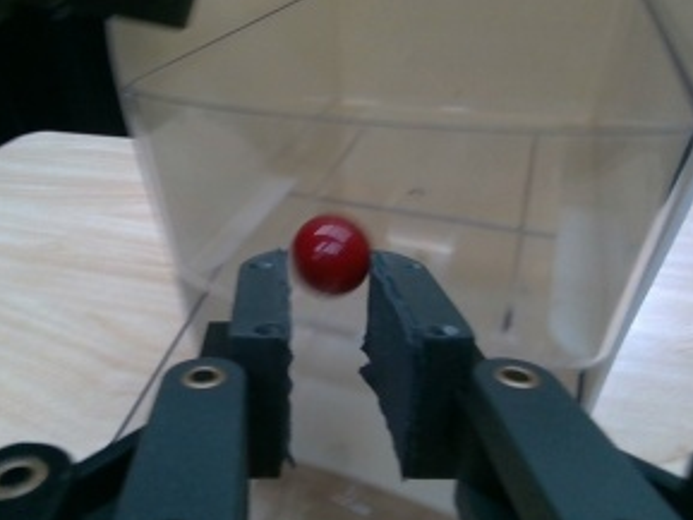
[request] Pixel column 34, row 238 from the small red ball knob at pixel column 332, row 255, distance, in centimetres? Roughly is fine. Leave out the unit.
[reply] 36
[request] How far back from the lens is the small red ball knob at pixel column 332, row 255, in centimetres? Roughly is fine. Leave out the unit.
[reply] 11
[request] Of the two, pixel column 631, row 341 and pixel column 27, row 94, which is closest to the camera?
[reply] pixel column 631, row 341
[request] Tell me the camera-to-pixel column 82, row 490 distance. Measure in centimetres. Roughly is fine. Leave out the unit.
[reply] 6
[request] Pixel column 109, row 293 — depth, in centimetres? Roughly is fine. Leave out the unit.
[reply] 32
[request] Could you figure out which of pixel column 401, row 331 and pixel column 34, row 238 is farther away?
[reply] pixel column 34, row 238
